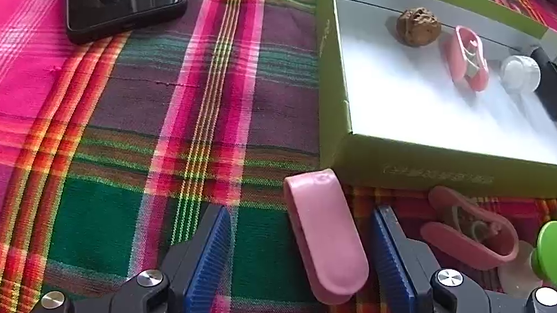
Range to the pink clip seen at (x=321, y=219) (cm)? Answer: 11.0 centimetres, roughly.
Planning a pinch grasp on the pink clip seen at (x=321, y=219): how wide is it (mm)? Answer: Approximately 20 millimetres.
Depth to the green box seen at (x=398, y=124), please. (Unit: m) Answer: The green box seen at (x=398, y=124) sits about 0.170 metres away.
